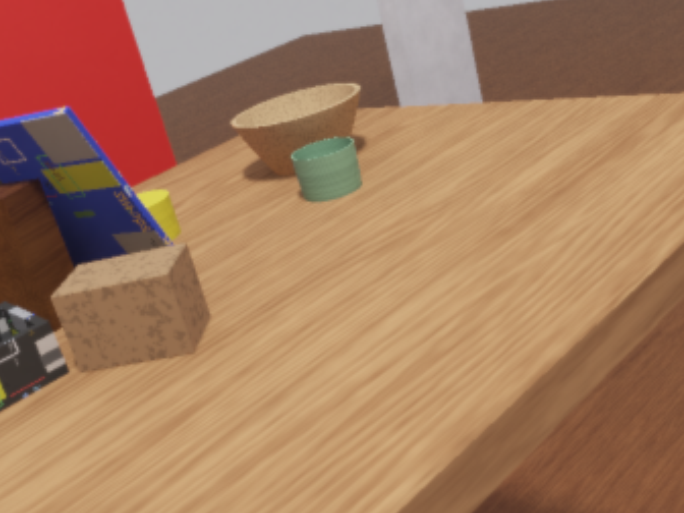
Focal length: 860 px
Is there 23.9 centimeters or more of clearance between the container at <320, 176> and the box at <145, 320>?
No
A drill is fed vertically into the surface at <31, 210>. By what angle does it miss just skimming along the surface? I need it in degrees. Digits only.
0
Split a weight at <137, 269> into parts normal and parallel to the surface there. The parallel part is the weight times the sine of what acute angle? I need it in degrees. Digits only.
1
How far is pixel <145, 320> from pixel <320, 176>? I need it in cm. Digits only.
20.9
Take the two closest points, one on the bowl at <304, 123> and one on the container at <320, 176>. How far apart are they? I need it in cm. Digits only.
2.1
